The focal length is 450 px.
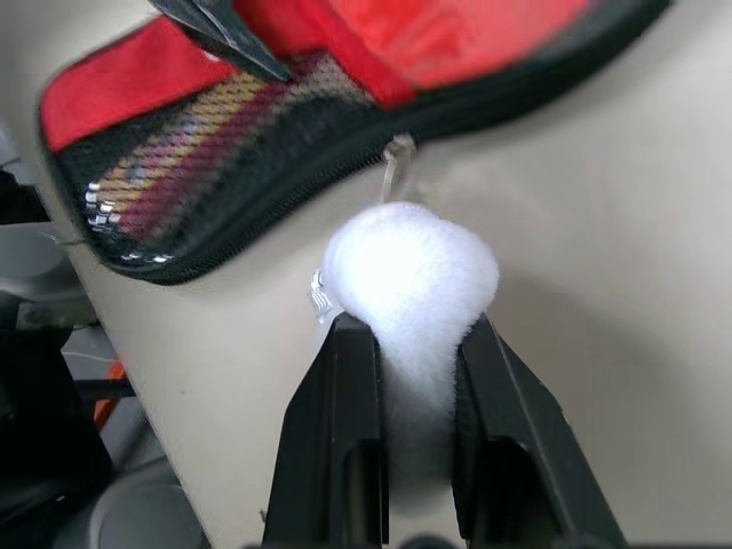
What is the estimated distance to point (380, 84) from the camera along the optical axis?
0.148m

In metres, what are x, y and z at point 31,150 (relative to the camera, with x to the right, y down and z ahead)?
(-0.156, -0.059, 0.212)

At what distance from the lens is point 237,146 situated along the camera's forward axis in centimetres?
15.6

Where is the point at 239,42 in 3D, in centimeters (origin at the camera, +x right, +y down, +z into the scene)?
(-3.8, -7.3, 14.1)

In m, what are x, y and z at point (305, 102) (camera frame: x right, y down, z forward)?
(-0.018, -0.059, 0.153)

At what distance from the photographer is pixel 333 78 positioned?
15.3 cm

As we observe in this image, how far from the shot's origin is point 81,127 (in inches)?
6.84

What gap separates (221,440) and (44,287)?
29.7cm

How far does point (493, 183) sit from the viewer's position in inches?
5.83

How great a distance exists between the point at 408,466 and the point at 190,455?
0.376 feet

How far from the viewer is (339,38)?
0.156 m

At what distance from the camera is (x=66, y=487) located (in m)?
0.289

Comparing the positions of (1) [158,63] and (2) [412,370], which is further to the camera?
(1) [158,63]

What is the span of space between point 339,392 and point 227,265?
117 mm

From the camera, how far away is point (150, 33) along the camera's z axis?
180 millimetres

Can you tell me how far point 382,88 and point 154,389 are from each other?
0.134 meters

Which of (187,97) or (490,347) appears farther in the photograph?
(187,97)

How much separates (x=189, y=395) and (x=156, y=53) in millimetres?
133

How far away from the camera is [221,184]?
0.505ft

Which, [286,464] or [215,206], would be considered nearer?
[286,464]

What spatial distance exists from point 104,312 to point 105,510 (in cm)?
16.5
